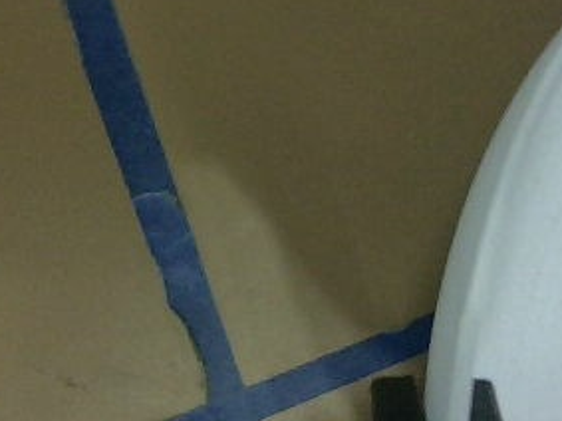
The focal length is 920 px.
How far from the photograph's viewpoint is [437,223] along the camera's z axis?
0.224 meters

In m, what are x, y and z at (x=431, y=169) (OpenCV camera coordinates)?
(0.036, -0.010, 0.219)

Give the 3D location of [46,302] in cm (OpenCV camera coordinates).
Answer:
(-5.0, 1.9, 20.7)

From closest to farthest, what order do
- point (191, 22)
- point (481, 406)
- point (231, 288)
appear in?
1. point (481, 406)
2. point (191, 22)
3. point (231, 288)

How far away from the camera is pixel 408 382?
15.8 cm

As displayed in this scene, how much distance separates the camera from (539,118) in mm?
179

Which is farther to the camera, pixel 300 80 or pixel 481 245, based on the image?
pixel 300 80

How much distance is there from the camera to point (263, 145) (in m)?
0.207

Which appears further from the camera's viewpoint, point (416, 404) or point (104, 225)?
point (104, 225)

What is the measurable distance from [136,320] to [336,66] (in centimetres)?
7.2

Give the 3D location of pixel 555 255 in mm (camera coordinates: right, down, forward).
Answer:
(58, 10, 194)

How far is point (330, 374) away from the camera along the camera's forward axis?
9.05 inches

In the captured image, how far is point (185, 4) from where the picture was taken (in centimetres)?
19.3

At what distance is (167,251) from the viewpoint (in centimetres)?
21.0

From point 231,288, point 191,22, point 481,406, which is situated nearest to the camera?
point 481,406

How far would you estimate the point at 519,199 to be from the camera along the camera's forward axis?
0.185 metres

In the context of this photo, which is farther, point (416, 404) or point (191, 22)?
point (191, 22)

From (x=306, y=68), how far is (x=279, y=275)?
0.161 ft

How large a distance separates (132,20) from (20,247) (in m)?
0.053

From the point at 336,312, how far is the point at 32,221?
0.242 feet

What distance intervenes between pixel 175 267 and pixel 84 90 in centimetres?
4.5

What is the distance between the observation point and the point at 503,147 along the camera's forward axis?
17.3 centimetres
